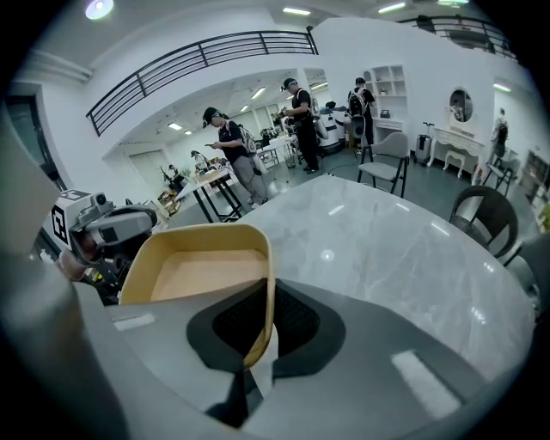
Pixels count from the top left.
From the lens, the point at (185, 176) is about 4 feet away.
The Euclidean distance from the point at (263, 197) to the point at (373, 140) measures 9 feet.
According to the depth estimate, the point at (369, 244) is 1 foot from the camera.
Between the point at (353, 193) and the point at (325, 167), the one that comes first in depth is the point at (353, 193).
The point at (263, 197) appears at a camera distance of 6 feet.
